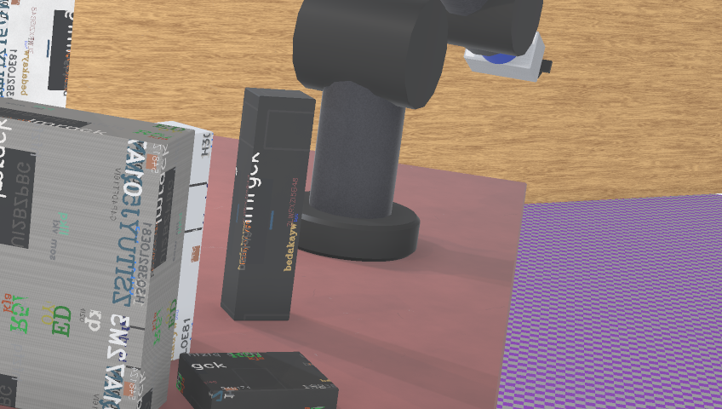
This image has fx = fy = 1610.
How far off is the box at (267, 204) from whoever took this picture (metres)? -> 1.27 m
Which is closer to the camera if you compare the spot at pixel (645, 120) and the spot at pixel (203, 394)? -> The spot at pixel (203, 394)
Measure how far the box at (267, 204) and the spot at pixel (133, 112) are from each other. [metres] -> 2.86 m
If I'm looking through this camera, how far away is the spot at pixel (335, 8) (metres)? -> 1.50 m
